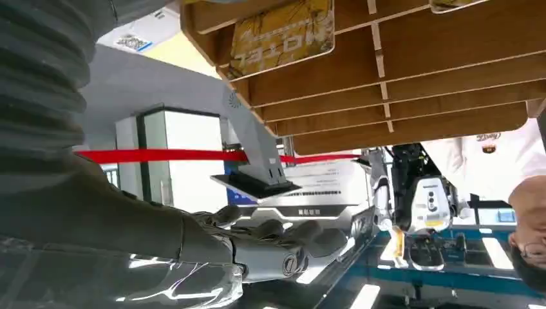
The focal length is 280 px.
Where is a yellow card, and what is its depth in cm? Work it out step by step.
Location: (284, 35)
Endpoints: (231, 50), (334, 20)
Apparent size = sqrt((334 - 231)**2 + (50 - 20)**2) = 107 px
True size ~ 5.6 cm
Distance from the camera = focal length * true size / apparent size = 280 * 5.6 / 107 = 14.7 cm
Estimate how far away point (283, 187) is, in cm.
150.2
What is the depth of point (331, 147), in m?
0.279
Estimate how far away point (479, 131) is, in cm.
22.9
